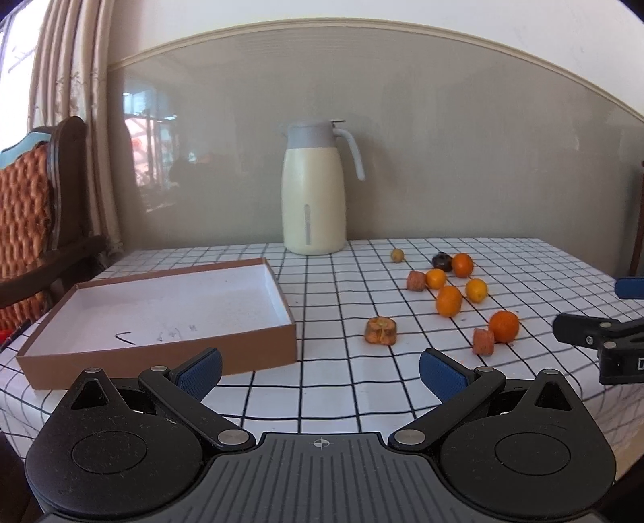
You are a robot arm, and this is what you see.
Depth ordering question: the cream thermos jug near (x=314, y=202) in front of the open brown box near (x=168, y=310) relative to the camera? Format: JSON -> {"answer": false}
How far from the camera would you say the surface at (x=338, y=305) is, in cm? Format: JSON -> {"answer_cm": 42.2}
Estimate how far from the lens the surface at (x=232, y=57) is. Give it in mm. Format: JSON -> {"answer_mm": 582}
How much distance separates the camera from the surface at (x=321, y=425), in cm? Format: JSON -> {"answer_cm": 22.5}
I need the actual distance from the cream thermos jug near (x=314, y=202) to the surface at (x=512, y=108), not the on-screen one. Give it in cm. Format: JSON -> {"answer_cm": 64.0}
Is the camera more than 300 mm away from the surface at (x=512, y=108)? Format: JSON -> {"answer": true}
